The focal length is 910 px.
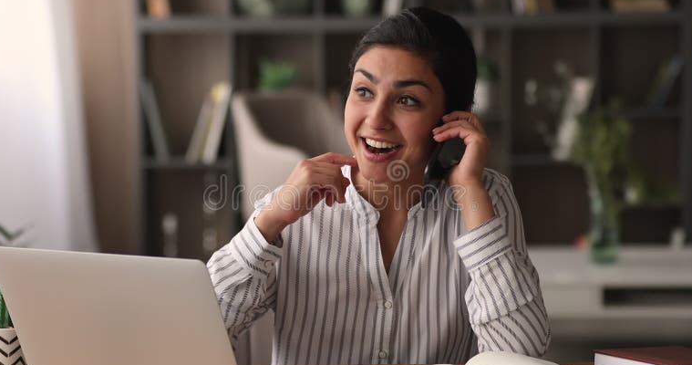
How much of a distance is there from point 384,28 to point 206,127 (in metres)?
3.16

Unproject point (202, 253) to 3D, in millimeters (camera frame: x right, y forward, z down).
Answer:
(-749, 4776, 370)

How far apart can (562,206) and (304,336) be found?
3.46m

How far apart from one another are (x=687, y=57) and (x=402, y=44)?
3.39 meters

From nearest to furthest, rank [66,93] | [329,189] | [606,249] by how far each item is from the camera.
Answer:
[329,189] < [606,249] < [66,93]

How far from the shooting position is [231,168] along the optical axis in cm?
447

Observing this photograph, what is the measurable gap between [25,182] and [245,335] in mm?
2436

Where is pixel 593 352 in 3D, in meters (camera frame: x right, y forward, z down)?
(0.33, 1.22, 0.23)

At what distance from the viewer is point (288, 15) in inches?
177

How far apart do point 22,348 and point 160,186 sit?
379 centimetres

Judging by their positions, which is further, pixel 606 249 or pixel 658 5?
pixel 658 5

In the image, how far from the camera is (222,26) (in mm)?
4405

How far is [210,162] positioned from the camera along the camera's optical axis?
447 cm

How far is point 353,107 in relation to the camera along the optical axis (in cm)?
144

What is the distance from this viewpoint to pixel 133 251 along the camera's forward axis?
461 cm

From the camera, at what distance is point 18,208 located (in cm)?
367

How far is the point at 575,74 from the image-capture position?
185 inches

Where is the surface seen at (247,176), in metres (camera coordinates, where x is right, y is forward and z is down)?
(-0.42, 3.88, -0.03)

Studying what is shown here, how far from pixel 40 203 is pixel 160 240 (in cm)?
96

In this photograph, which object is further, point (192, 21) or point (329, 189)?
point (192, 21)

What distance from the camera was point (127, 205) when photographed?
4.66 meters

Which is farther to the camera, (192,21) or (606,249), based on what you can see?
(192,21)

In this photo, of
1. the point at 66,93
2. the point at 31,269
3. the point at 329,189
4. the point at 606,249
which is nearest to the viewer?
the point at 31,269
